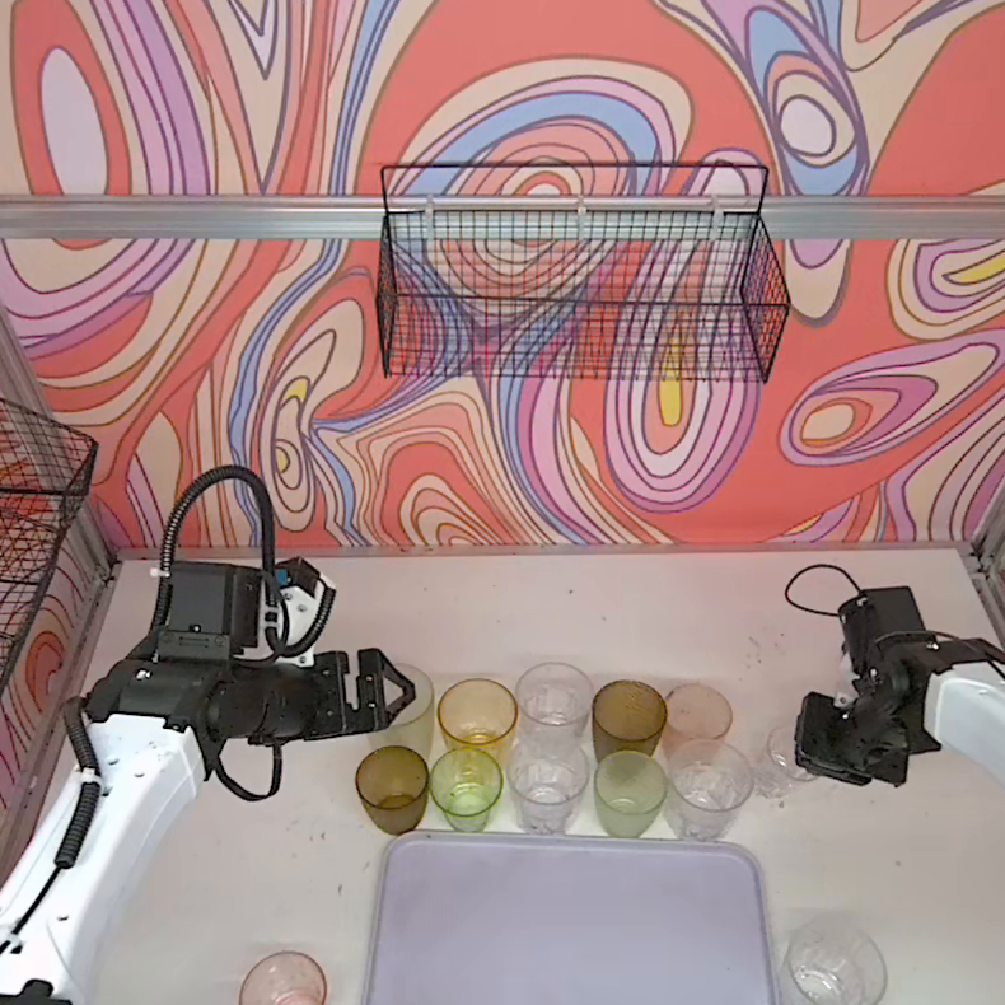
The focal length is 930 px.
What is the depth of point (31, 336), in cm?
101.5
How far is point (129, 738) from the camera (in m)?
0.544
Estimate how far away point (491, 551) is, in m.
1.266
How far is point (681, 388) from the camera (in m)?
1.097
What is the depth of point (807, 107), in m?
0.867
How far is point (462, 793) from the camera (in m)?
0.991
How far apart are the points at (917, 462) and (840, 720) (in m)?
0.503
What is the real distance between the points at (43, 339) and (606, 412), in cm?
63.5
